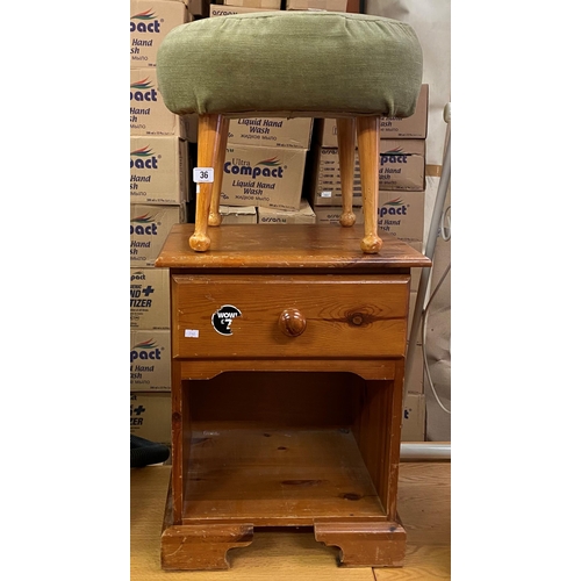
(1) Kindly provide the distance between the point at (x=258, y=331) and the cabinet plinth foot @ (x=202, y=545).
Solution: 0.41 m.
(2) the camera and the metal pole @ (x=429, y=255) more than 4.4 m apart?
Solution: No.
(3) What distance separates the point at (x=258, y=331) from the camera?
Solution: 1.95 m.
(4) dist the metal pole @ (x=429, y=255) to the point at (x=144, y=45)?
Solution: 0.76 m.
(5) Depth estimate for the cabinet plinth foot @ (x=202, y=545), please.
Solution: 2.03 m.
